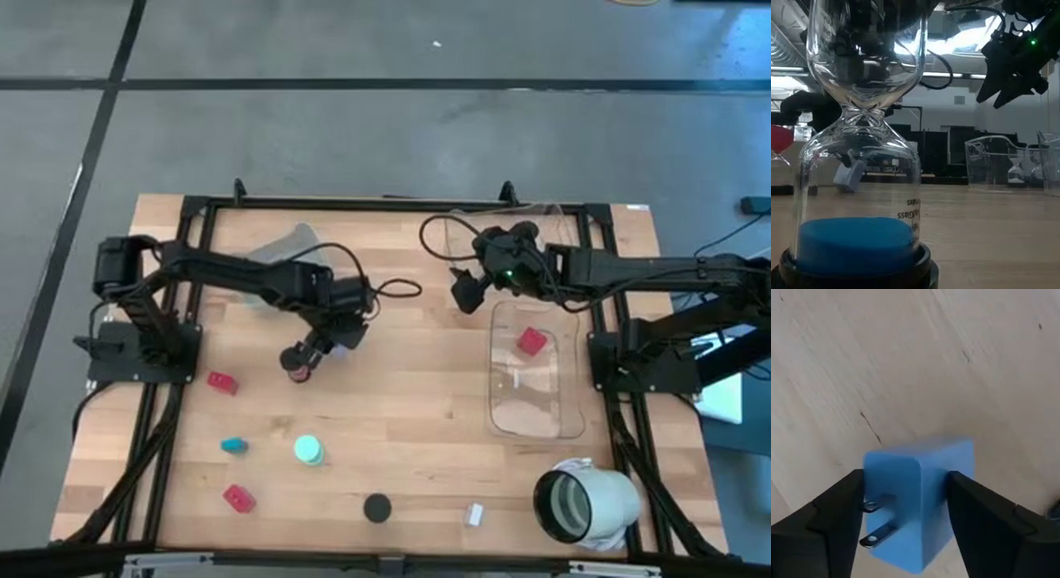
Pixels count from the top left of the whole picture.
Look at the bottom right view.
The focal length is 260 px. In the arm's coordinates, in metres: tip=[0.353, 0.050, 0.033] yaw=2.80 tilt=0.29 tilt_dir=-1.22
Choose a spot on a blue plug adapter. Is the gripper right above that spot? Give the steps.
Blue plug adapter: at (918, 499)
Spot straight below the gripper: (904, 481)
Offset right in the image ≈ 0.007 m
Offset up in the image ≈ -0.001 m
Image right, in the arm's axes = (cos(yaw), sin(yaw)) = (cos(2.80), sin(2.80)) = (-0.942, 0.335)
Image up, in the arm's axes = (-sin(yaw), cos(yaw)) = (-0.335, -0.942)
Move = offset right × image right + offset up × image up = 0.007 × (-0.942, 0.335) + (-0.001) × (-0.335, -0.942) = (-0.006, 0.003) m
New position = tip + move = (0.353, 0.050) + (-0.006, 0.003) = (0.347, 0.053) m
Distance to move = √((-0.006)² + 0.003²) = 0.007 m
Lined up (within 0.02 m)? 0.007 < 0.02, so yes
